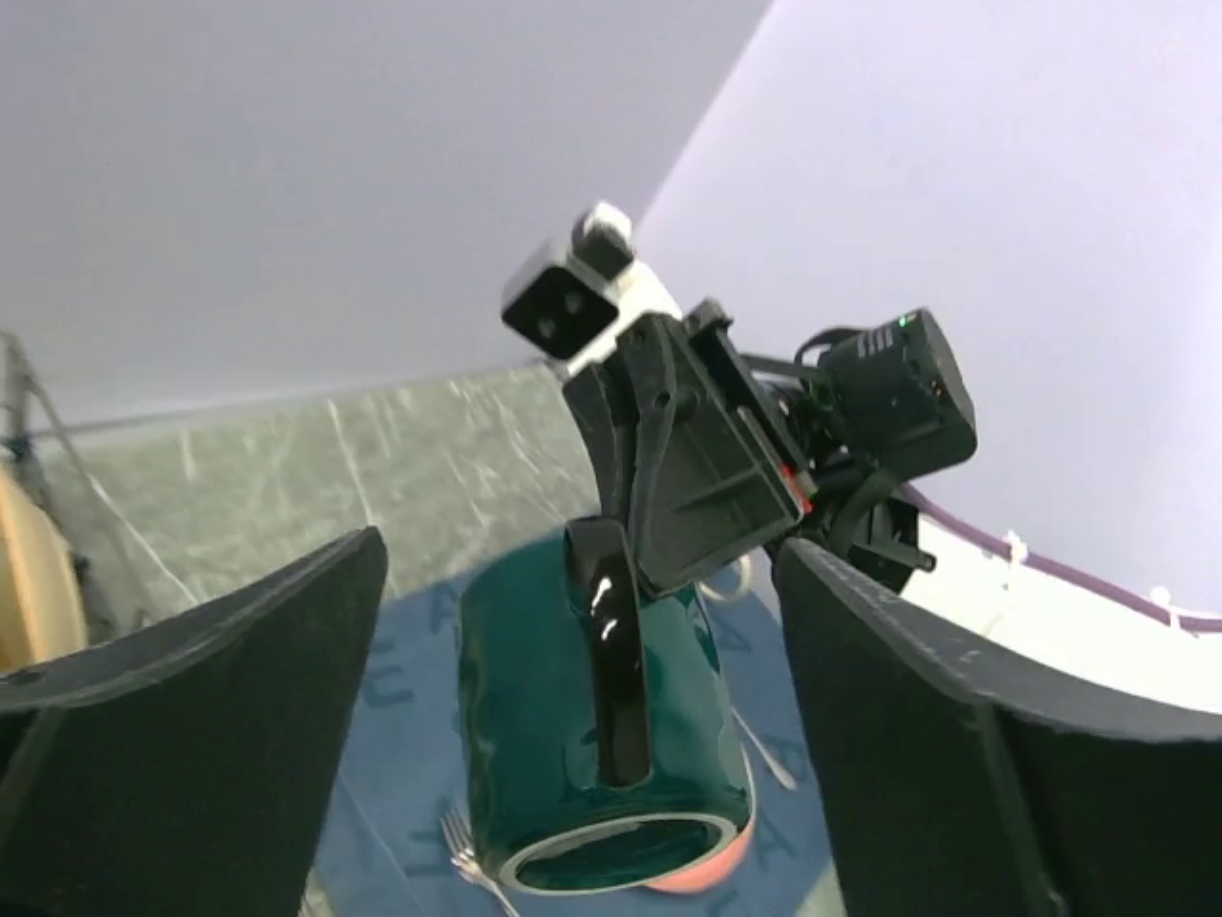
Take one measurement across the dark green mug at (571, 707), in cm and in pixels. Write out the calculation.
Actual size ≈ 8.3 cm
Opposite edges: (462, 725), (724, 684)
Size in pixels = √((724 - 462)² + (725 - 684)²) = 265 px
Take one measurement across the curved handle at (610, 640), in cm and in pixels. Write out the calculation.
Actual size ≈ 7.0 cm
Opposite edges: (590, 519), (635, 782)
Size in pixels = √((635 - 590)² + (782 - 519)²) = 267 px
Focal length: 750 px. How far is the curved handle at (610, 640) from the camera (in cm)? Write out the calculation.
Distance = focal length × actual size / size in pixels = 750 × 7.0 / 267 = 19.7 cm
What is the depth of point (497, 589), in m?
0.242
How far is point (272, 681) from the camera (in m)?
0.103
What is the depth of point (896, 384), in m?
0.336
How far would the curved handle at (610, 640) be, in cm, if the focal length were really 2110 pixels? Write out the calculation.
Distance = focal length × actual size / size in pixels = 2110 × 7.0 / 267 = 55.3 cm
